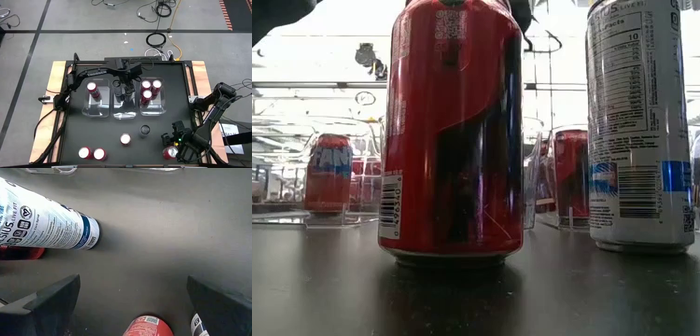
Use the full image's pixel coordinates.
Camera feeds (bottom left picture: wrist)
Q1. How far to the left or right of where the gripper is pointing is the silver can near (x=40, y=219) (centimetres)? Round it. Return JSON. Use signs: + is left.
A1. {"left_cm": 8}

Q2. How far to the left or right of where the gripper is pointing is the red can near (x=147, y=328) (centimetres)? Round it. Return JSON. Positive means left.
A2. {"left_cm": -2}

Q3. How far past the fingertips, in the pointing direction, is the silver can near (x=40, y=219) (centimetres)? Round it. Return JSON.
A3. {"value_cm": 4}

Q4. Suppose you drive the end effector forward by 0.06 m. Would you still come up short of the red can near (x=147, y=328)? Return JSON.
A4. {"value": false}

